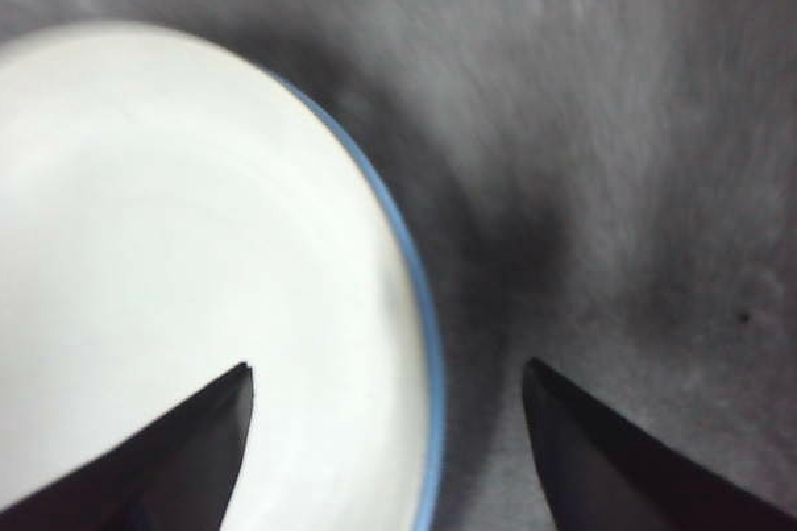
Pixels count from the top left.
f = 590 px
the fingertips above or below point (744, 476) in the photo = above
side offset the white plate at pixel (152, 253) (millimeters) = left by 78
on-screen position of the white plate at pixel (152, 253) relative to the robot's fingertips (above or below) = above
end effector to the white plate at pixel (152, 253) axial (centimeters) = 7.8
